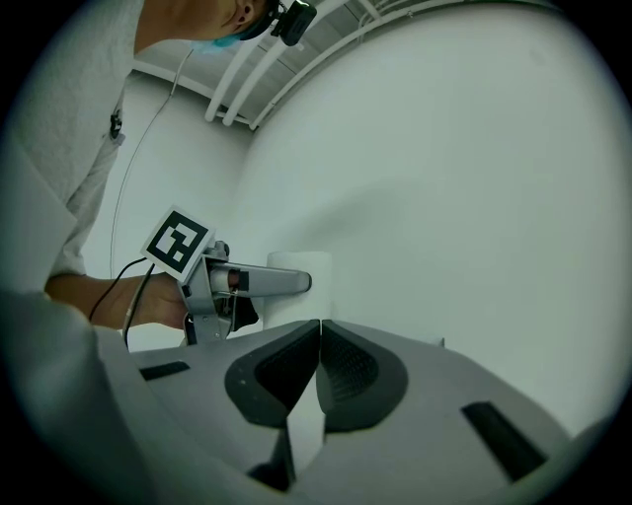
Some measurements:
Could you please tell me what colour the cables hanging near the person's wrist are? Black
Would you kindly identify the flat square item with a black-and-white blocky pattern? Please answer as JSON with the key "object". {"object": "fiducial marker tag"}
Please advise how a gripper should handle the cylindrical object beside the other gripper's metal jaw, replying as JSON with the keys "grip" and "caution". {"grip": "Close the jaws gently on opposite sides of the cylinder", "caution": "Avoid squeezing hard, as it may dent or crush, and keep clear of the other gripper's jaw"}
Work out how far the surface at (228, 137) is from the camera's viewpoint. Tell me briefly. Around 112.4 centimetres.
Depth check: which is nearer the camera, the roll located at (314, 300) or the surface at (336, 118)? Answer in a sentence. It's the roll located at (314, 300).
